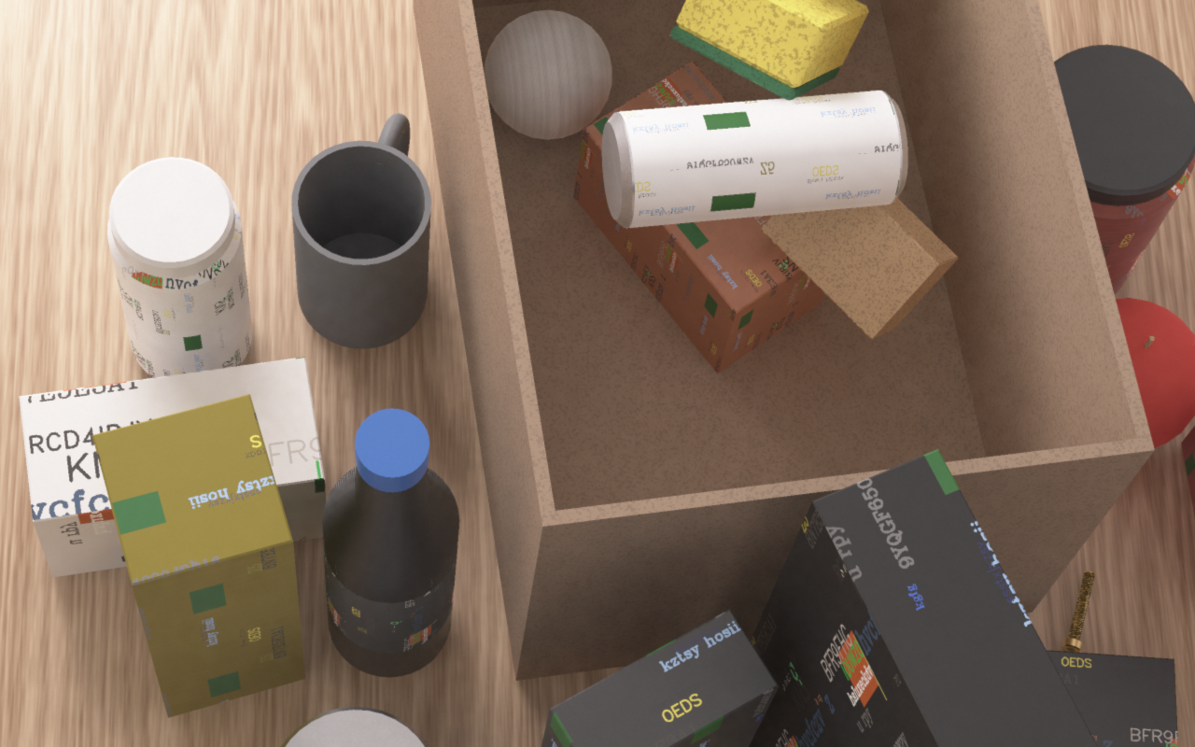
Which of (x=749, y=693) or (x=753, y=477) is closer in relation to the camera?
(x=749, y=693)

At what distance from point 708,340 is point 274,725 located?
28.8 cm

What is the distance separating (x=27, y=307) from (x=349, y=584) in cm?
27.9

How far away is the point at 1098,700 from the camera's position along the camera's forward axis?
1.239m

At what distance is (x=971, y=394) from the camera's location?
1322 millimetres

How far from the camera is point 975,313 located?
51.12 inches

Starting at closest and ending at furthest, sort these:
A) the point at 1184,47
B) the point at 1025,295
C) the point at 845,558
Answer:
the point at 845,558 < the point at 1025,295 < the point at 1184,47

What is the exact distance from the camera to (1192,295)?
4.457 ft

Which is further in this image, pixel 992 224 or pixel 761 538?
pixel 992 224

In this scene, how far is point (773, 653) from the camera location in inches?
43.62

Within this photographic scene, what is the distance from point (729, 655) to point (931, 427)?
0.295 meters

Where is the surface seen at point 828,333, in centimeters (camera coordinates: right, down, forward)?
(11.9, -2.0, 133.0)

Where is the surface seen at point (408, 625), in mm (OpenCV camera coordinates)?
(-86, 114, 1171)

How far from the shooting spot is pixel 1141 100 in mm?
1242

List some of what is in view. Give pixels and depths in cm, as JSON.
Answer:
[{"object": "jar", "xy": [180, 268], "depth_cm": 116.6}, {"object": "mug", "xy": [362, 223], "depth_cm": 132.0}]

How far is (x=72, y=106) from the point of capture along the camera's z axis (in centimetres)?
135.0

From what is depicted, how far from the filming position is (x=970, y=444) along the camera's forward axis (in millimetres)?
1311

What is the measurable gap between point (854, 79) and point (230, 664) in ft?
1.553
